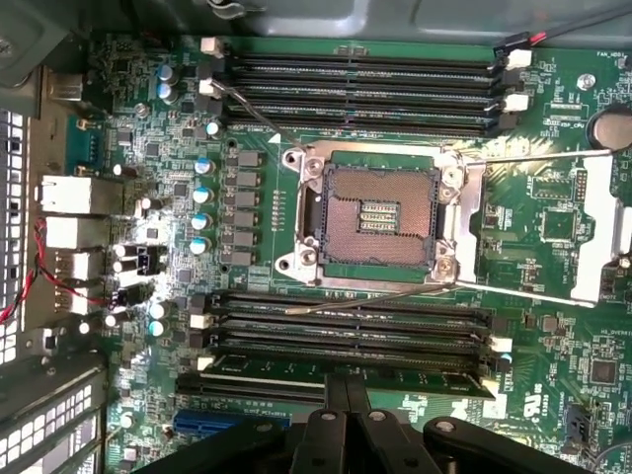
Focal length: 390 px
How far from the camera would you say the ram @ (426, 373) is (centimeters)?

19.5 centimeters

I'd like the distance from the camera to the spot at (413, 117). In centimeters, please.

20.0 centimeters

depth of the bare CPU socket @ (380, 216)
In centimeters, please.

20.2 centimeters

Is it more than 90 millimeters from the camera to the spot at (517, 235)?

yes

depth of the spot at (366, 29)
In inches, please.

7.6 inches

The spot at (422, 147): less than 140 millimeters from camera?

no

